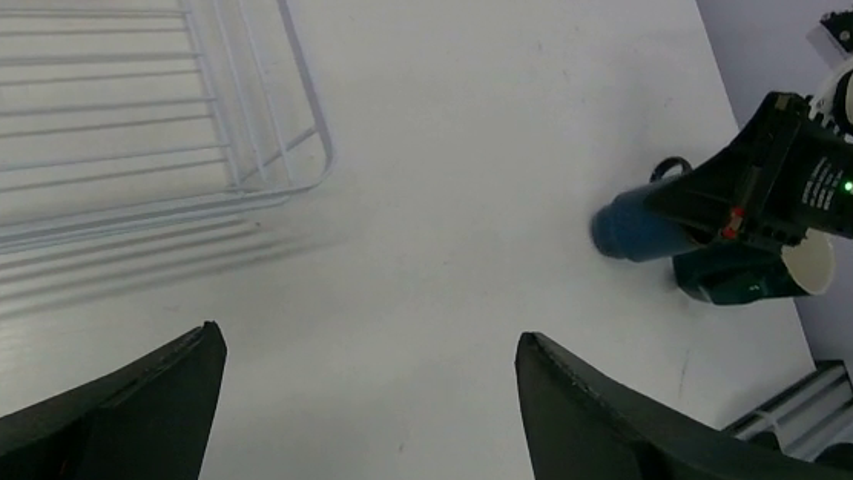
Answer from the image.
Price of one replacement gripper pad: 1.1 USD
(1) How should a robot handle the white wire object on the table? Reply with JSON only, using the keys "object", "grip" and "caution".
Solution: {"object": "white wire rack", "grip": "close the fingers around the outer rim", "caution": "avoid bending the thin wires"}
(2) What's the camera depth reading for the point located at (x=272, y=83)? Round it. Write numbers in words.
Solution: Forty-two centimetres
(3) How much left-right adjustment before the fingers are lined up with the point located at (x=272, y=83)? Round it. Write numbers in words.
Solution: Left eight centimetres
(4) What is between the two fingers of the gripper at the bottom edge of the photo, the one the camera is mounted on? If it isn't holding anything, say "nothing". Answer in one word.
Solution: Nothing
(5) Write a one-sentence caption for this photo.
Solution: A robot's wrist camera looks down at a pale tabletop with a white wire rack on one side and dark cups near another robot arm on the other.
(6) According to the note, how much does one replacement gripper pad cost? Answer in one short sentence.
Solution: One replacement gripper pad costs 1.1 USD.
